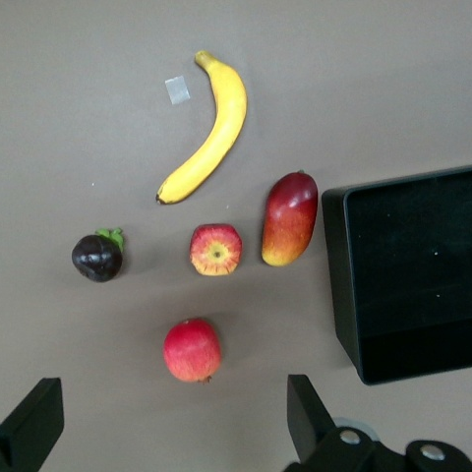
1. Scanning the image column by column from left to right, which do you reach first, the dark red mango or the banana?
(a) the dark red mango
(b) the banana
(b)
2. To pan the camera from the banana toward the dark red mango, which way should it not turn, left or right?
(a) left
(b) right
(a)
